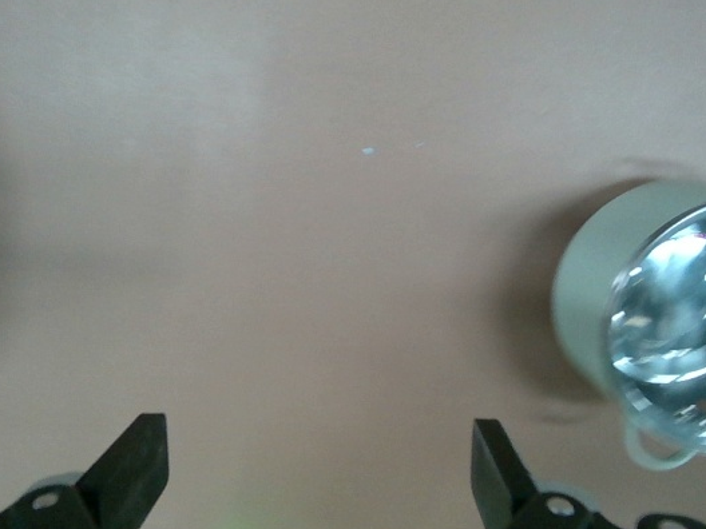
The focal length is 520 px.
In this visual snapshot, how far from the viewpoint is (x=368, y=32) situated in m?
0.525

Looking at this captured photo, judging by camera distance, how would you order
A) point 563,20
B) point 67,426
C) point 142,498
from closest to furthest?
point 142,498 < point 563,20 < point 67,426

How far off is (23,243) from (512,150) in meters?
0.556

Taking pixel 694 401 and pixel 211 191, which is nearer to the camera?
pixel 694 401

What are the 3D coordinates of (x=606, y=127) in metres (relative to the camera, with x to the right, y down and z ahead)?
(0.269, -0.146, 0.544)

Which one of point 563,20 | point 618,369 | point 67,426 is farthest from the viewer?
point 67,426

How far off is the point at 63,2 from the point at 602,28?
0.555 metres

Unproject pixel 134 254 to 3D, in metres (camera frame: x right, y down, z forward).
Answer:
(-0.248, -0.012, 0.585)

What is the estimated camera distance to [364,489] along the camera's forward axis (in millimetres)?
653

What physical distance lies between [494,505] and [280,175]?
473mm

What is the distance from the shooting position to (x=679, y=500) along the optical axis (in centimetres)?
65.0

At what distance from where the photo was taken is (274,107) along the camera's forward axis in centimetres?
54.4

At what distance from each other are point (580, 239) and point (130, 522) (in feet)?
1.631

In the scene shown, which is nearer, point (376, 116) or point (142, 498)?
point (142, 498)

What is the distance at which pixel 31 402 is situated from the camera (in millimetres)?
633

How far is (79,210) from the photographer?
1.884 feet

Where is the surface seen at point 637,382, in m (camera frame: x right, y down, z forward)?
(0.266, 0.110, 0.484)

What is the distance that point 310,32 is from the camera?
0.526 m

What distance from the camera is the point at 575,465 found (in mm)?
640

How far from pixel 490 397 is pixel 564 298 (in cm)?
16.1

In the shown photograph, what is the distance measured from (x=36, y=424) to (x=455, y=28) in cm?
67.2

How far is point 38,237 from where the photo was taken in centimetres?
58.2
